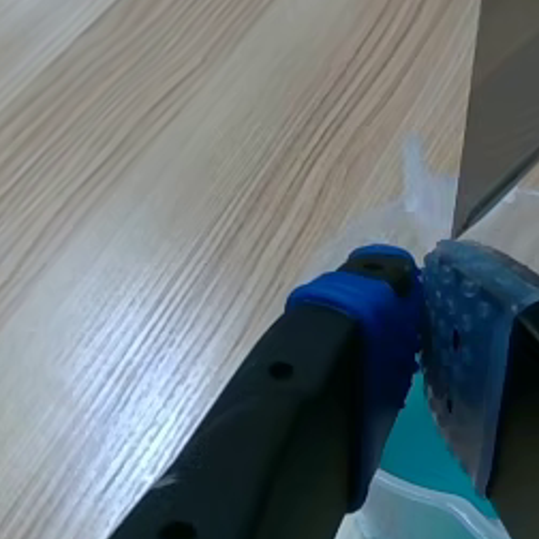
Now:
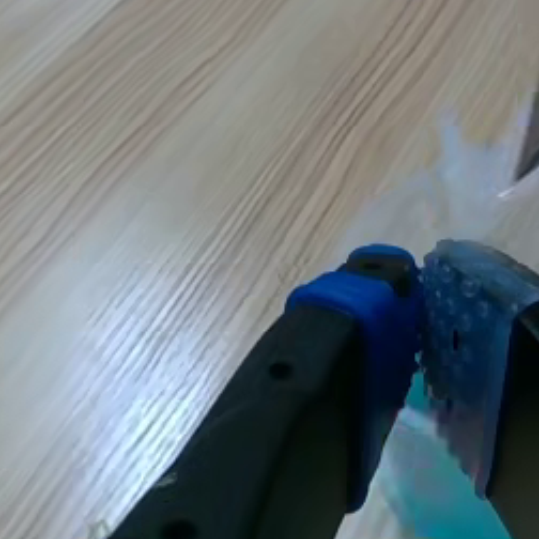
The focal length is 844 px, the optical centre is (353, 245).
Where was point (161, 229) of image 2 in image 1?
[131, 261]
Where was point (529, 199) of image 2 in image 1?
[497, 224]
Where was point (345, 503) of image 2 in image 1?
on the gripper
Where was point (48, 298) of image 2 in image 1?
[17, 336]
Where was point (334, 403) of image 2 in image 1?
on the gripper
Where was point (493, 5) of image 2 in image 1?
[465, 17]
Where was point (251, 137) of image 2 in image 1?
[222, 163]
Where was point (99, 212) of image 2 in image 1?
[68, 246]
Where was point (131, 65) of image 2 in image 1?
[100, 92]
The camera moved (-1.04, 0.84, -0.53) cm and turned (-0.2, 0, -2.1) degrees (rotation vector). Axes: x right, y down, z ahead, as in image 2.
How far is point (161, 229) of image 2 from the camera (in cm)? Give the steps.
Same point in image 1: (131, 261)
Lens distortion: small
Without the rotation = (131, 261) rotated by (0.2, 0, 2.1) degrees = (131, 250)
Parallax in x = 131 - 161 = -30 px
Pixels from centre = 131 - 353 = -222 px
Depth = (focal length * move right - pixels from centre * move ahead) / parallax = (844 * (-1.04) - (-222) * (-0.53)) / (-30) = (-877.76 - 117.66) / (-30) = -995.42 / (-30) = 33.2 cm
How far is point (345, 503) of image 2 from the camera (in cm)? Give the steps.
Same point in image 1: it moves with the camera, so can't triangulate
Depth by eye: about 10.9 cm
